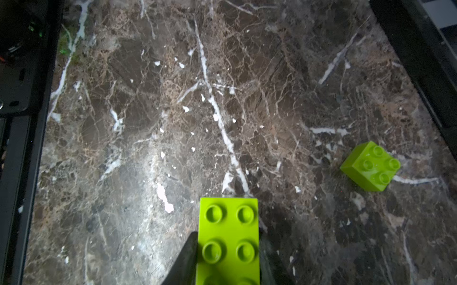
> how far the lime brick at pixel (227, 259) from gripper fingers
approximately 20 millimetres
